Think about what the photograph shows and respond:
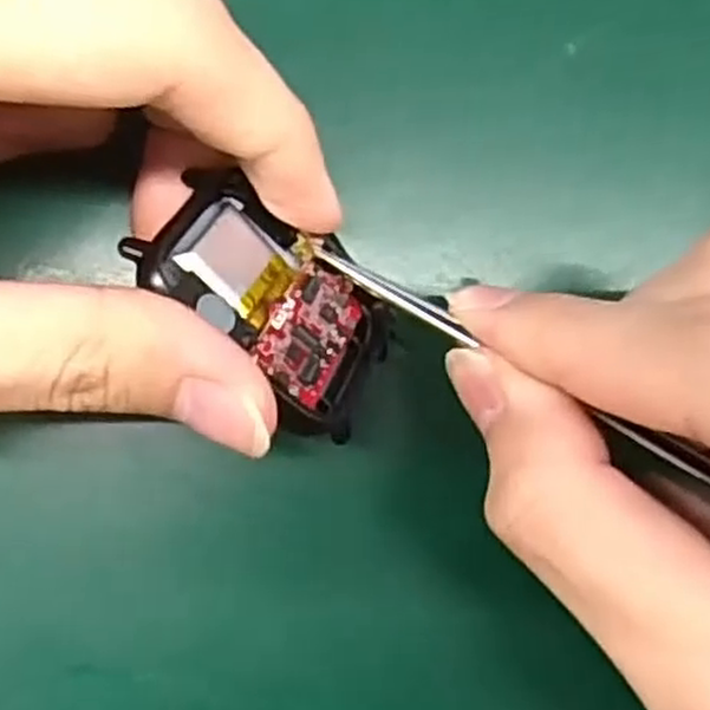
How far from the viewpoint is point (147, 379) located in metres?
0.133

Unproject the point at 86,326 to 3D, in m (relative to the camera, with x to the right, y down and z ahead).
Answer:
(-0.039, -0.004, 0.129)

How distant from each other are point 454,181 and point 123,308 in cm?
7.7

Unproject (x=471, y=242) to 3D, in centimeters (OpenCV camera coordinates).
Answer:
(2.3, -2.2, 17.7)

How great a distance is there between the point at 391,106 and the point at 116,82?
7.2cm

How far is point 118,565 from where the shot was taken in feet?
0.546

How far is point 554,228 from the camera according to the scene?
17.7 cm

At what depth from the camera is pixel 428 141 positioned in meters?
0.178

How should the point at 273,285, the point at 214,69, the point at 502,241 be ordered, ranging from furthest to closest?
the point at 502,241 → the point at 273,285 → the point at 214,69

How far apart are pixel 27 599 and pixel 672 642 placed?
11.0 cm

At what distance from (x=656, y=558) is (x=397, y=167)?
89 mm

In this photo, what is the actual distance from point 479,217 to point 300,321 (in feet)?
0.148

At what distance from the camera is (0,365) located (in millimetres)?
126

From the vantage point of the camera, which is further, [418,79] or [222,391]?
[418,79]

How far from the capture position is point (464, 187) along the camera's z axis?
0.178 meters

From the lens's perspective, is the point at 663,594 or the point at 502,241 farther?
the point at 502,241

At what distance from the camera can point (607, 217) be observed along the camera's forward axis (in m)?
0.176

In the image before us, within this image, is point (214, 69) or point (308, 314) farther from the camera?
point (308, 314)

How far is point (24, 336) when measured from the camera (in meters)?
0.127

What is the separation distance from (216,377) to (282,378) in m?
0.019

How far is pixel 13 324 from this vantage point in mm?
126

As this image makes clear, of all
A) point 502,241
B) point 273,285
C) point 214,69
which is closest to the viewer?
point 214,69

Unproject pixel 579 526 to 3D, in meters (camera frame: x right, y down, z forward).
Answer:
(0.033, 0.025, 0.133)
